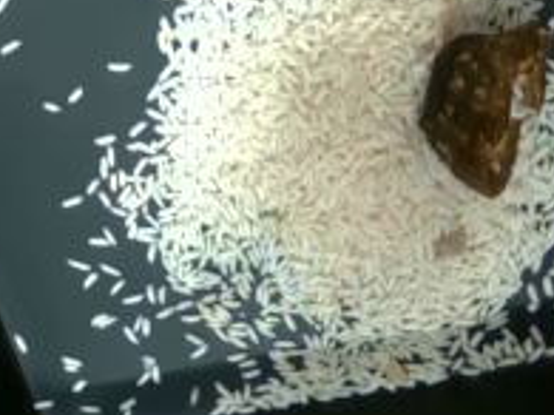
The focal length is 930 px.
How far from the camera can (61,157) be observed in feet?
0.89

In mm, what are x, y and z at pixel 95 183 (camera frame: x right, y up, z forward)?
(-55, 7, 272)

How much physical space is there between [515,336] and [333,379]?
0.179 ft

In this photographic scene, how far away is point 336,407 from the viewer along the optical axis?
290 mm

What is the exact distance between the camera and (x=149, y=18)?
0.830 ft

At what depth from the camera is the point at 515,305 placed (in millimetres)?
273

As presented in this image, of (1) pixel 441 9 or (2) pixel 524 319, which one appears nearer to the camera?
(1) pixel 441 9

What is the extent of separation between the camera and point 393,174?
0.25 metres

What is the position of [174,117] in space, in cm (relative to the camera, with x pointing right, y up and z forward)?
(-3.0, 2.6, 26.2)

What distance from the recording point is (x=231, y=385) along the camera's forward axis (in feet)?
0.96

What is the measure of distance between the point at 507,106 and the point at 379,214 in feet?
0.16

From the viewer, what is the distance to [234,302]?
0.922 ft

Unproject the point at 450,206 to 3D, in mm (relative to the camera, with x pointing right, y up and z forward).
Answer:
(46, 1, 259)

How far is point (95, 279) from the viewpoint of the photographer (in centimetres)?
28.3

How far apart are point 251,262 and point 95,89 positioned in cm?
6.9

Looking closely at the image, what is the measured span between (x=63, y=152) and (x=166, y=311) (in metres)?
0.06

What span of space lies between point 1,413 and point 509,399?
158 mm

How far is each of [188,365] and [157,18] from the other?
0.11 meters

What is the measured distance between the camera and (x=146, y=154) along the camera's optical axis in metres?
0.27
